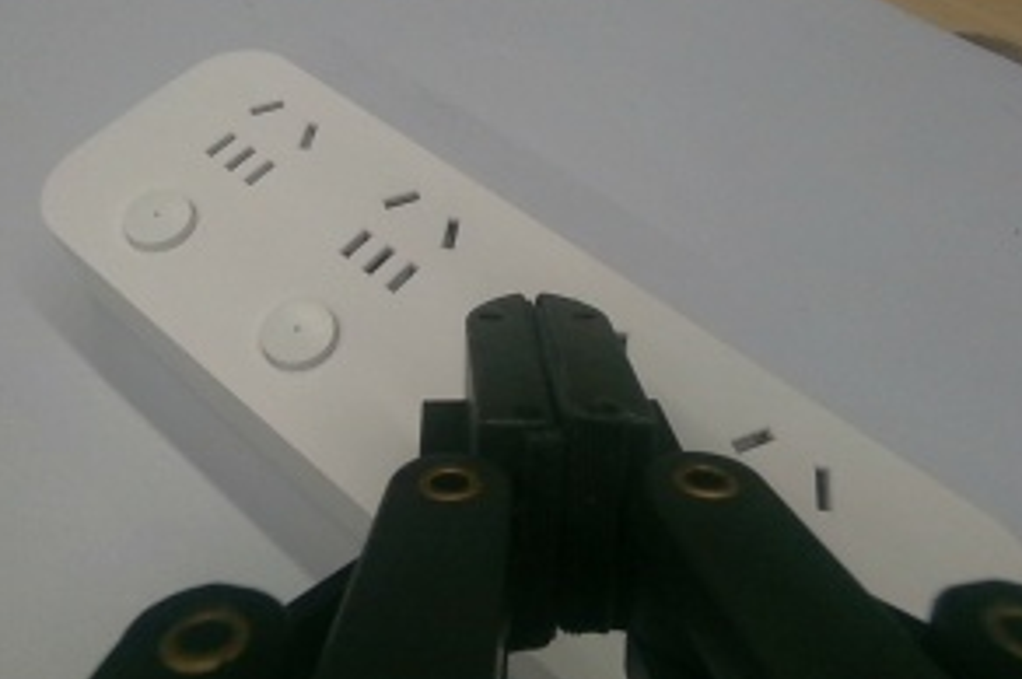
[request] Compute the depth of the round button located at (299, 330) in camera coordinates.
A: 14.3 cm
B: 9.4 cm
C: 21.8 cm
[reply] A
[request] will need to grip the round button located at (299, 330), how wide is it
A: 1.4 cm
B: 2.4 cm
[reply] A
